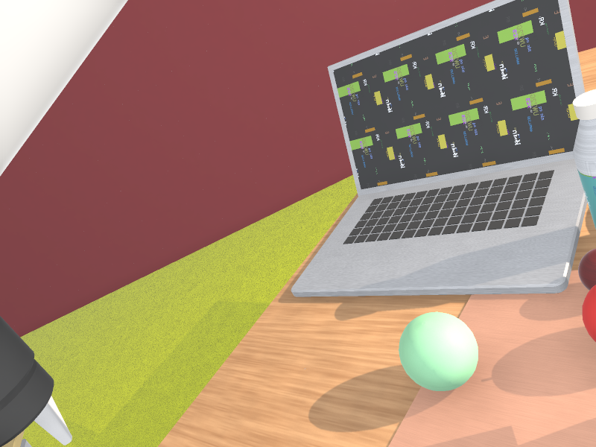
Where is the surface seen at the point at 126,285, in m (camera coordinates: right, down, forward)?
(-1.185, 0.429, 3.578)

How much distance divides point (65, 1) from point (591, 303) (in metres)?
0.393

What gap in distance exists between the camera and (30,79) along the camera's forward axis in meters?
0.225

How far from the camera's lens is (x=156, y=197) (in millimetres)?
3296

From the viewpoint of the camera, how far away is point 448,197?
2.296 ft

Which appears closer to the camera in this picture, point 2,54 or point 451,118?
point 2,54

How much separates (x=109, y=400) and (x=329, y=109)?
194.8 centimetres

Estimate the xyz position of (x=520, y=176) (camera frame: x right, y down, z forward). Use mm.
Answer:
(282, -60, 658)

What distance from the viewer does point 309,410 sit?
20.40 inches

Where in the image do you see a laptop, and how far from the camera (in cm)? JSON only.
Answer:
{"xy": [460, 159], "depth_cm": 72.4}

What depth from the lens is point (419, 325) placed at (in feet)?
1.435

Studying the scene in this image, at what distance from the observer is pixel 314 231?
9.312 feet

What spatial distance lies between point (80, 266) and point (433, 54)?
3.296 m

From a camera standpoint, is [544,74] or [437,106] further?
[437,106]

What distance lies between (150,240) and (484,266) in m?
3.112

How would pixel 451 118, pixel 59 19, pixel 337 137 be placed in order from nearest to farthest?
pixel 59 19, pixel 451 118, pixel 337 137

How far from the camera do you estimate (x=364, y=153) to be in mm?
821

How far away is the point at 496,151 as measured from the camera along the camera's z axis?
2.263ft
